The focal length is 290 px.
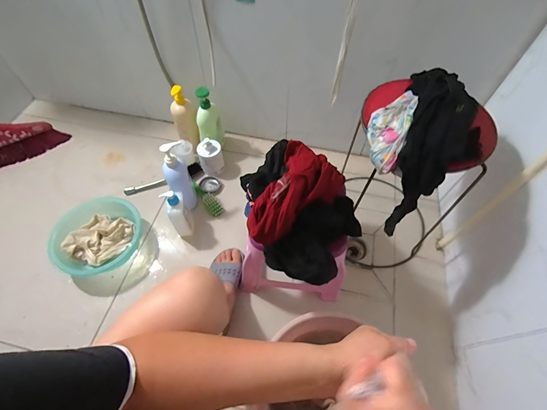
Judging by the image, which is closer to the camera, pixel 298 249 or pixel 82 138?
pixel 298 249

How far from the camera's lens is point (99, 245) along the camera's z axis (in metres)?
0.95

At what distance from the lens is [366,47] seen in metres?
0.80

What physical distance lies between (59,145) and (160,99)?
1.886 ft

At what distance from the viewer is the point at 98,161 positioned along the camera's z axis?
1.13m

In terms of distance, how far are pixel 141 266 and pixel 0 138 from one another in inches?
29.08

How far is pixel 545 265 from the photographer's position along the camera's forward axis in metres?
0.57

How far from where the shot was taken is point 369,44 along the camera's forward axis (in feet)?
2.61

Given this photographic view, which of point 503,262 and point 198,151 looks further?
point 198,151

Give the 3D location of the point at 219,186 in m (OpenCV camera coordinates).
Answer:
(-0.206, -0.071, 1.103)

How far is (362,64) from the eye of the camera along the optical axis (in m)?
0.84

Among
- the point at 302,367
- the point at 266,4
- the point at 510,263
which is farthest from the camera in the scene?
the point at 266,4

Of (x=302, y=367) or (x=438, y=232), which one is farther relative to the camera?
(x=438, y=232)

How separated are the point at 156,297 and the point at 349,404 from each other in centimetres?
25.9

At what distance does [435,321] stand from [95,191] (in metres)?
1.21

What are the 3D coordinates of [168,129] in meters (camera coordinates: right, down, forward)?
(-0.454, -0.326, 1.261)

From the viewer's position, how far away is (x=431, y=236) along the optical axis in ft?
3.29

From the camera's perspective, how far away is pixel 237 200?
3.670ft

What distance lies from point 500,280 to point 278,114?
35.82 inches

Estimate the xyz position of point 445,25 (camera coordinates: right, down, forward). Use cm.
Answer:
(44.3, -46.2, 75.3)

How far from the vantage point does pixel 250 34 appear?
0.91 meters

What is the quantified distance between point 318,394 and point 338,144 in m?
1.12

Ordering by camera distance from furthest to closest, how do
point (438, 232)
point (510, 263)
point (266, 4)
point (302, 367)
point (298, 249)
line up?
1. point (438, 232)
2. point (266, 4)
3. point (510, 263)
4. point (298, 249)
5. point (302, 367)
